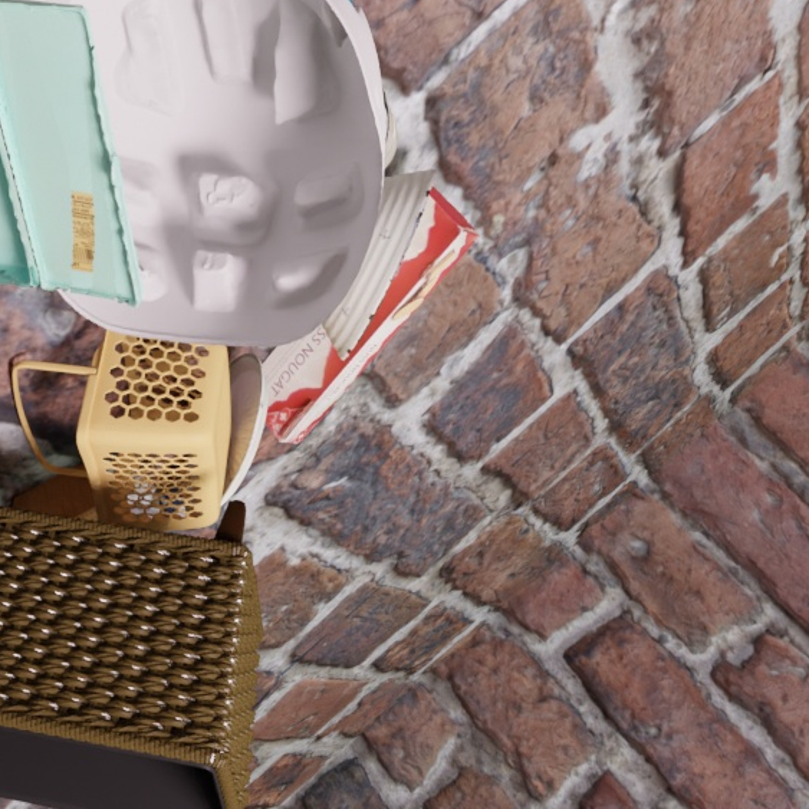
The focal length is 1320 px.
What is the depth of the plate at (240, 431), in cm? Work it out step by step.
Opposite edges: (256, 355), (211, 530)
Physical span ≈ 16.1 cm
Span in pixels = √((256 − 211)² + (530 − 355)²) = 181 px
Distance from the camera = focal length × physical span ÷ span in pixels = 1320 × 16.1 ÷ 181 = 117.4 cm
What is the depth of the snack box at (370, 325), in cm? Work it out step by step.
Opposite edges: (451, 203), (264, 421)
Physical span ≈ 26.9 cm
Span in pixels = √((451 − 264)² + (421 − 203)²) = 287 px
Distance from the camera = focal length × physical span ÷ span in pixels = 1320 × 26.9 ÷ 287 = 123.7 cm
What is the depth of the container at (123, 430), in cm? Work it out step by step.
Opposite edges: (16, 414), (232, 414)
Physical span ≈ 17.6 cm
Span in pixels = 232 − 16 = 216 px
Distance from the camera = focal length × physical span ÷ span in pixels = 1320 × 17.6 ÷ 216 = 107.6 cm
